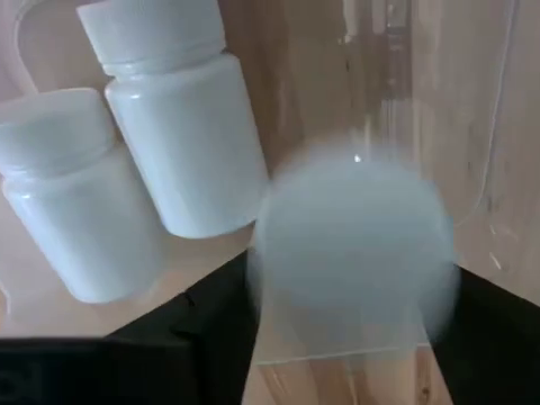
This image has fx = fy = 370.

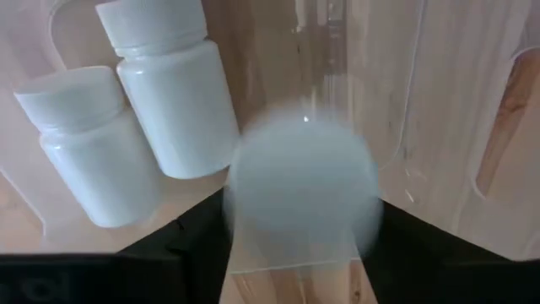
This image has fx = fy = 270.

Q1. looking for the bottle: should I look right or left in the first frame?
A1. left

